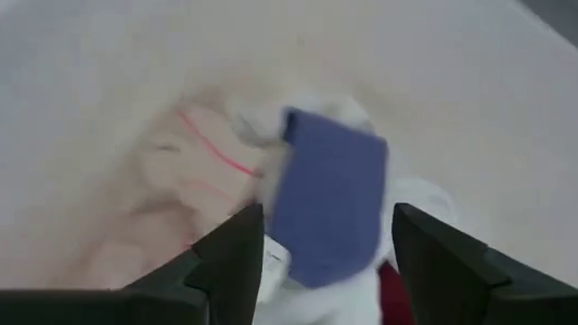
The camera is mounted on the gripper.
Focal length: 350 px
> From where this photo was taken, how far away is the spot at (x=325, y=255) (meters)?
0.230 meters.
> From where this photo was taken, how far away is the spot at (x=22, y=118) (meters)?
0.294 meters.
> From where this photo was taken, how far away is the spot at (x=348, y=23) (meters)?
0.315 meters.
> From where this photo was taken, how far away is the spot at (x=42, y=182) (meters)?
0.303 meters.
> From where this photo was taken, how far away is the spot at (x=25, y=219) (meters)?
0.297 meters.
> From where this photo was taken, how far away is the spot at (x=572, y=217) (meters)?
0.286 meters.
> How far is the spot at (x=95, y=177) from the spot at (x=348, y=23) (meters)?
0.258 meters.
